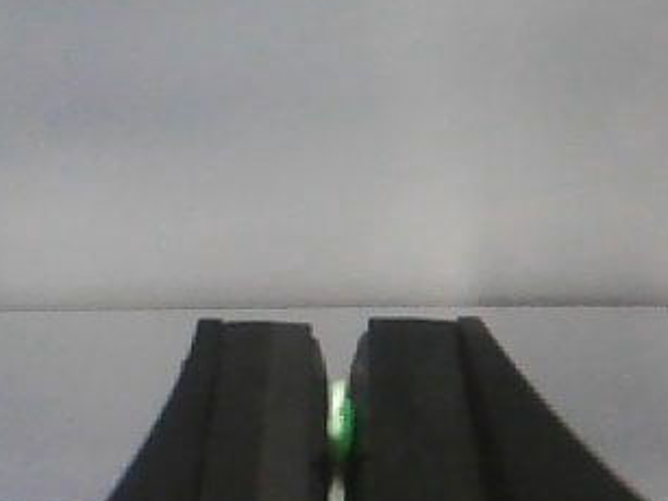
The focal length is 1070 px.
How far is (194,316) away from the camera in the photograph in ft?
1.798

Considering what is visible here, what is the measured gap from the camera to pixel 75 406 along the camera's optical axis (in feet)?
1.590

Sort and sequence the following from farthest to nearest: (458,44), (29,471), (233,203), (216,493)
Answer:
1. (233,203)
2. (458,44)
3. (29,471)
4. (216,493)

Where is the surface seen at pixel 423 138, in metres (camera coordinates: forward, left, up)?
(0.506, -0.042, 0.053)

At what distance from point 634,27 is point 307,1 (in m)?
0.147

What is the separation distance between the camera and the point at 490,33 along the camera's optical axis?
1.574ft

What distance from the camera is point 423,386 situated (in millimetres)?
102

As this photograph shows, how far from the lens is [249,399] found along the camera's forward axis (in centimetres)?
10.2

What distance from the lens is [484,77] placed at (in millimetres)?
489

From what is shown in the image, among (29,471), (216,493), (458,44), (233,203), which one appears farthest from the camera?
(233,203)

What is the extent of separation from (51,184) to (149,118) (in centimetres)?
6.6

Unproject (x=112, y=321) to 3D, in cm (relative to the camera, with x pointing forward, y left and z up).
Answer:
(55.0, 11.1, -3.5)

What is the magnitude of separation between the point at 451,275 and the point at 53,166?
0.680 ft

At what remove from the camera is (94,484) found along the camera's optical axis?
1.414 feet

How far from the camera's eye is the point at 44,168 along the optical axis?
547mm

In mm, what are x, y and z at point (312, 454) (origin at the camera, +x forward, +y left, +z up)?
(95, 2, -17)

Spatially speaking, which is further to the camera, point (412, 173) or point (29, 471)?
point (412, 173)

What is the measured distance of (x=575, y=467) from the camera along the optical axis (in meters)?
0.086

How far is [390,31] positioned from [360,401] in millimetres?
403

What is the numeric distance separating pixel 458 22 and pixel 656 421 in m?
0.188

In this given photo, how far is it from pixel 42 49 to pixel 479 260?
0.237 meters

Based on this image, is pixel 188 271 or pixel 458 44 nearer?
pixel 458 44
